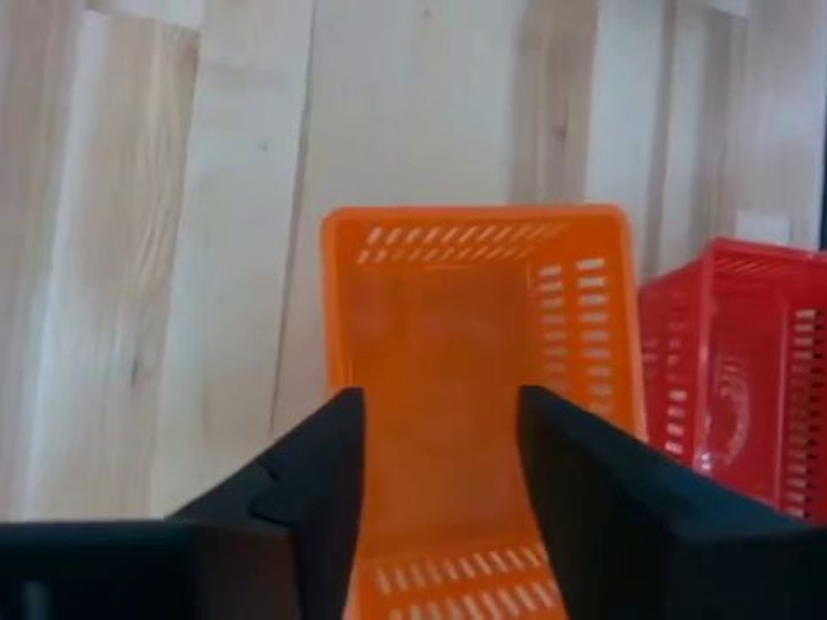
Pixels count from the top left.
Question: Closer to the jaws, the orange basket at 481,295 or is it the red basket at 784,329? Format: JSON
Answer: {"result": "orange basket"}

